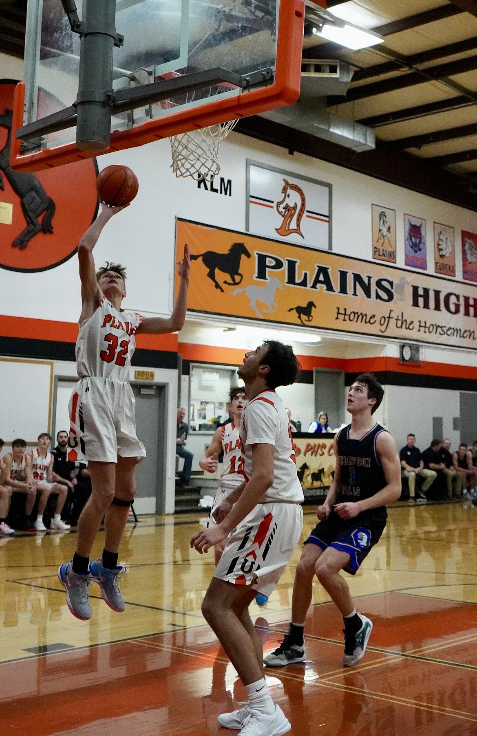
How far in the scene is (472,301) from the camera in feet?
63.9

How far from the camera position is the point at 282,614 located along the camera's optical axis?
246 inches

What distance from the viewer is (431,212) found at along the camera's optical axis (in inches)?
730

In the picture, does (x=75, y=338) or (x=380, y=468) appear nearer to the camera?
(x=380, y=468)

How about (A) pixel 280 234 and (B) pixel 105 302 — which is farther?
(A) pixel 280 234

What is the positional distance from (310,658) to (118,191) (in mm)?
3147

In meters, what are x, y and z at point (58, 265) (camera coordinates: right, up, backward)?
(-2.79, 1.59, -11.88)

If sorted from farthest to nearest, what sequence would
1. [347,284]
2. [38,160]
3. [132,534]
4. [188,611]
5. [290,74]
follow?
[347,284]
[132,534]
[188,611]
[38,160]
[290,74]

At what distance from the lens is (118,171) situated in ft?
14.0

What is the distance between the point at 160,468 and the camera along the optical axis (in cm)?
1330

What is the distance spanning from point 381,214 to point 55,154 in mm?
13481

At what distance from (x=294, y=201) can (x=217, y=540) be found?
12.8m

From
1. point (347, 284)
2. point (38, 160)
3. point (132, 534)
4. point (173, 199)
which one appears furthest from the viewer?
point (347, 284)

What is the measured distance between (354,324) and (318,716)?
13044 mm

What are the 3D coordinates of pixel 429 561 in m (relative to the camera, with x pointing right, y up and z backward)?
(2.23, -2.27, -8.97)

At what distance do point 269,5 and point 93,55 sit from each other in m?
0.98

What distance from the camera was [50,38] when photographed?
15.7 feet

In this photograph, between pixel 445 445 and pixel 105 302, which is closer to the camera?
pixel 105 302

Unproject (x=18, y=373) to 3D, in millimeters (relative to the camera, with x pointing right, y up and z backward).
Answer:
(-3276, -85, -11422)

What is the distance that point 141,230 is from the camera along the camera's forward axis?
12.9m

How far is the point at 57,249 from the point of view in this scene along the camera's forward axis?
1184 cm

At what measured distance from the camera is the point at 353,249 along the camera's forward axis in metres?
16.5

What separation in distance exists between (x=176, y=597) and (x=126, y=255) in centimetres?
726
